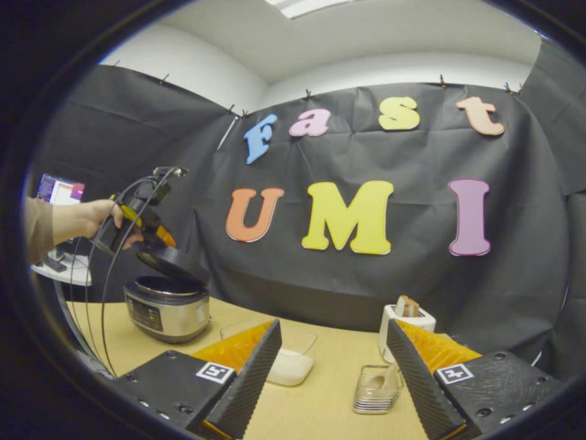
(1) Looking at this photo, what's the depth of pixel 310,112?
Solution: 112.2 cm
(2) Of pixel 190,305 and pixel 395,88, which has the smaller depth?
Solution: pixel 190,305
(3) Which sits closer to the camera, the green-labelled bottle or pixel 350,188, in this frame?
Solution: not in the image
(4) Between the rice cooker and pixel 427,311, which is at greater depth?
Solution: pixel 427,311
